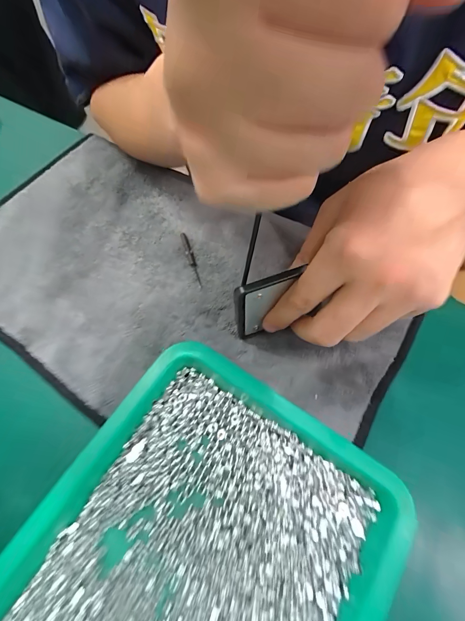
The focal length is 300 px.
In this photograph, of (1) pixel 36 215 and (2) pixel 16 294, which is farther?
(1) pixel 36 215

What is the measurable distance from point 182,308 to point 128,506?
0.138 meters

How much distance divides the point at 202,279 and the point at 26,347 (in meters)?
0.146

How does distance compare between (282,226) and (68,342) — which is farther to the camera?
(282,226)

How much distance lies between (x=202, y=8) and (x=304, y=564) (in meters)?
0.241

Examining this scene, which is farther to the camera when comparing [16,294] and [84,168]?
[84,168]

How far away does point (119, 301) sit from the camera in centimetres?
24.4

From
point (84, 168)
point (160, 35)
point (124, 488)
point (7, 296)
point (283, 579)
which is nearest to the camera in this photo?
point (283, 579)

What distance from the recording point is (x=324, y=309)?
175mm

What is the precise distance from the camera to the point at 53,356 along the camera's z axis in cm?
22.4

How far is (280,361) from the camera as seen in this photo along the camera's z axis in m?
0.220

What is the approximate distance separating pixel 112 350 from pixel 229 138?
18.2cm

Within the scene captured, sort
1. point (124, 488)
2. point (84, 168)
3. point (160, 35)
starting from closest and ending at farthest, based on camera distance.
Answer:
point (124, 488), point (160, 35), point (84, 168)

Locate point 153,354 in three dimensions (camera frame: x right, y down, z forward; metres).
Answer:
(-0.060, 0.033, 0.225)

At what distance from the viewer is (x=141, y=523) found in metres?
0.177

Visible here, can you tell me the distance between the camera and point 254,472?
186 mm

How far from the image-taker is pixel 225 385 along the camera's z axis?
208 millimetres

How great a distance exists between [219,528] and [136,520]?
0.164ft

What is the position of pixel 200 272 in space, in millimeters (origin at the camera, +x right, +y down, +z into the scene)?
(-28, -33, 257)

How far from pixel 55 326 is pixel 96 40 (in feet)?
0.708

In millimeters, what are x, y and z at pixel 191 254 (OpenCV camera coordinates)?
(-36, -50, 263)

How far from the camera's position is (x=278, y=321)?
0.663 feet

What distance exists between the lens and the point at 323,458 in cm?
18.5
